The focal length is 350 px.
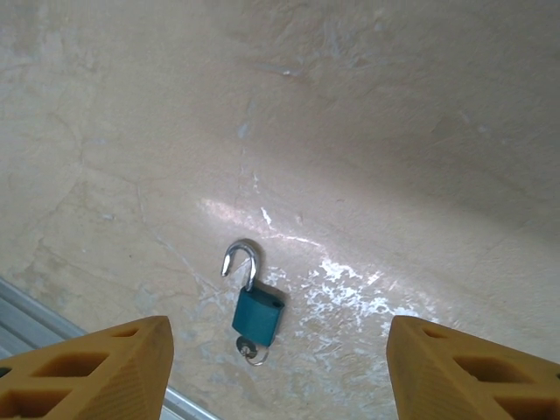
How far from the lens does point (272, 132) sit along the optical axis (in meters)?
0.17

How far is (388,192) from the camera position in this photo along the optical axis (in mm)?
151

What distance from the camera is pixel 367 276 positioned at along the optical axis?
163 millimetres

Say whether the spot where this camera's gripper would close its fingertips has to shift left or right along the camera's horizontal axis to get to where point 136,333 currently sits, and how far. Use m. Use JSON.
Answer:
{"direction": "left", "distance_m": 0.034}

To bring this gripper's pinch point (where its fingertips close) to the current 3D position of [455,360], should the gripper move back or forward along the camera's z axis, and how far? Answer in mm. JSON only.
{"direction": "back", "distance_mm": 24}

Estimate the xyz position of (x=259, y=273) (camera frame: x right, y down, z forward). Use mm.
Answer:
(-10, 35, 185)

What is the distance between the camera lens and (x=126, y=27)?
18.2 centimetres

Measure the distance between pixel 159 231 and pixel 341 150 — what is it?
11.7 cm

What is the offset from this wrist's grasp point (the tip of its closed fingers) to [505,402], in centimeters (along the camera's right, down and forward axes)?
(3.8, 0.0, -3.5)

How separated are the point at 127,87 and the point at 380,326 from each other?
7.24 inches

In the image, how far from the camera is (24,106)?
224 millimetres

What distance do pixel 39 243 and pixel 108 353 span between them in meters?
0.23

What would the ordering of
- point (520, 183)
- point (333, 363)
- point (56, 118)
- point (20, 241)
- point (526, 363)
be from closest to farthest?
point (526, 363)
point (520, 183)
point (333, 363)
point (56, 118)
point (20, 241)

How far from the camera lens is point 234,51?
0.536 feet

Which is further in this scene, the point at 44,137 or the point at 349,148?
the point at 44,137

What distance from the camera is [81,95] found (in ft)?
0.67

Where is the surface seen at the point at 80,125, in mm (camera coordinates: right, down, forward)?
(-121, -50, 210)

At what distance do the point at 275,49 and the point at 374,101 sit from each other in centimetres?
5.1

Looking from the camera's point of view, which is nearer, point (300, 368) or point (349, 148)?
point (349, 148)

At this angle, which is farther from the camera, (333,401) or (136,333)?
(333,401)

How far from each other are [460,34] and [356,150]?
5.8 cm

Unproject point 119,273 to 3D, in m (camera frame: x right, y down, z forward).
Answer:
(-0.104, 0.043, 0.225)

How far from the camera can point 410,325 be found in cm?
8.4

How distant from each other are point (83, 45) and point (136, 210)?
0.10 meters

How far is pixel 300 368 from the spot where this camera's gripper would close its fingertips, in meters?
0.11

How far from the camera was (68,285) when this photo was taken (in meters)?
0.25

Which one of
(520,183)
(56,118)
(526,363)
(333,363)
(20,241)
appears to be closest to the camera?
(526,363)
